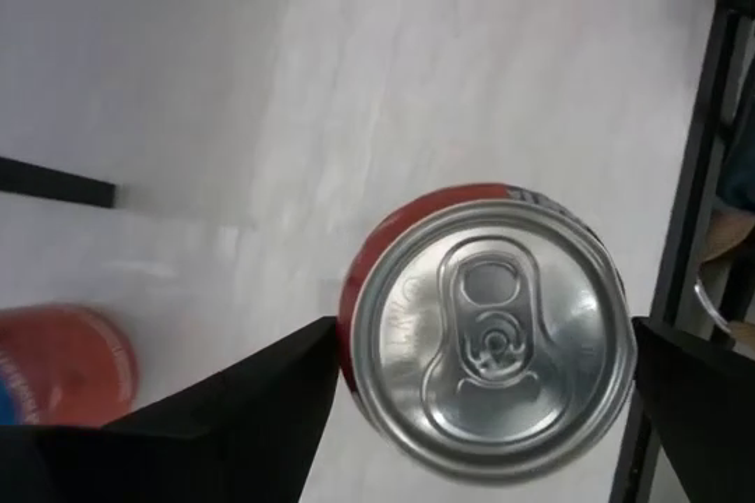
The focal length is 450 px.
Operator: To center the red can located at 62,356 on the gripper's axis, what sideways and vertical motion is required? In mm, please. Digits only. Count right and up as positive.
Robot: -142, -31
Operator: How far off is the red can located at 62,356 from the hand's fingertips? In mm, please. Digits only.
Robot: 151
